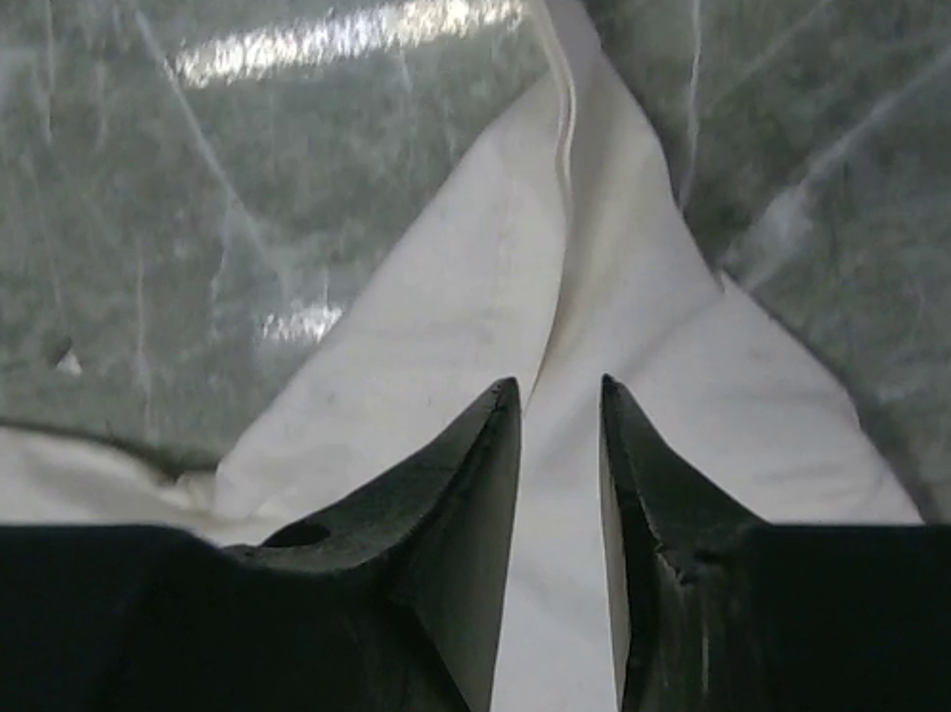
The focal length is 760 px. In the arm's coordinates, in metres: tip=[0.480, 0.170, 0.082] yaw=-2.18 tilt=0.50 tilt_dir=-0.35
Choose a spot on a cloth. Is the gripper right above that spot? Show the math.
Cloth: at (553, 270)
Where the gripper would land: (598, 285)
Gap right in the image ≈ -0.011 m
Gap up in the image ≈ 0.006 m
Image right, in the arm's axes = (cos(yaw), sin(yaw)) = (cos(-2.18), sin(-2.18)) = (-0.572, -0.820)
Image up, in the arm's axes = (-sin(yaw), cos(yaw)) = (0.820, -0.572)
Move = gap right * image right + gap up * image up = -0.011 * (-0.572, -0.820) + 0.006 * (0.820, -0.572) = (0.011, 0.006) m
New position = tip + move = (0.480, 0.170) + (0.011, 0.006) = (0.491, 0.176) m
Distance to move = sqrt(0.011^2 + 0.006^2) = 0.013 m
Lined up (within 0.02 m)? 0.013 < 0.02, so yes
